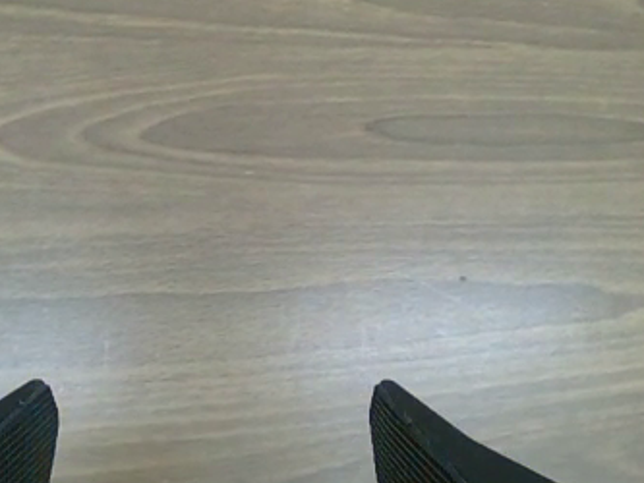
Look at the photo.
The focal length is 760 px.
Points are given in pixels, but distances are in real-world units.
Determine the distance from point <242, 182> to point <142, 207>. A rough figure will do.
about 4 centimetres
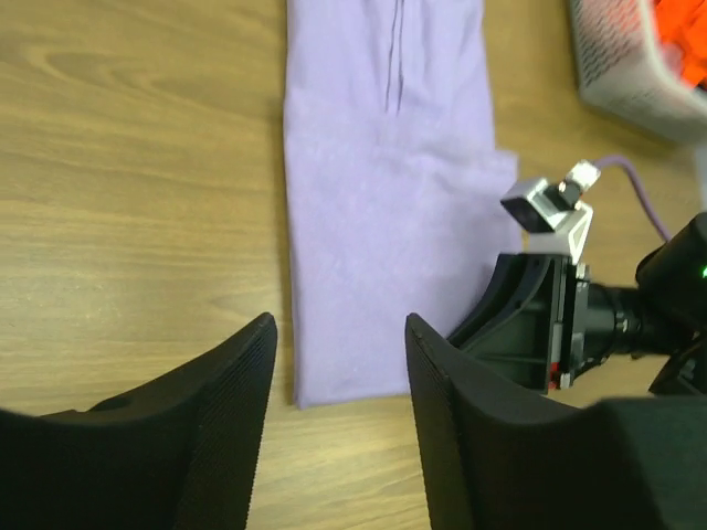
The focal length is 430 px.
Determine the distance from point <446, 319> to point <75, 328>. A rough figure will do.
about 26 centimetres
